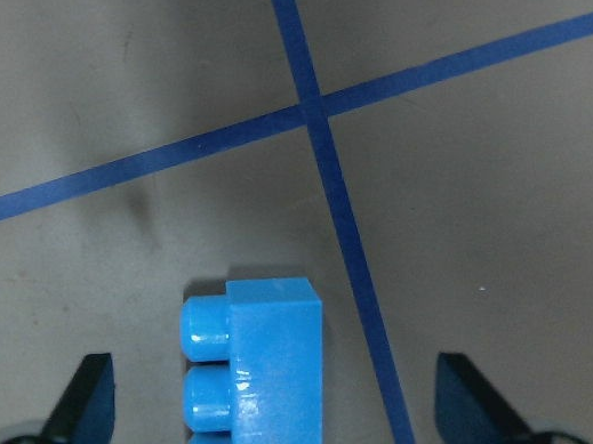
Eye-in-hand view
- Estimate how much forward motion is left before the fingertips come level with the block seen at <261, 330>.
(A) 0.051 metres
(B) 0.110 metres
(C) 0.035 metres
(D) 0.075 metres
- A
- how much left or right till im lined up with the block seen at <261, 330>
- Left 0.003 metres
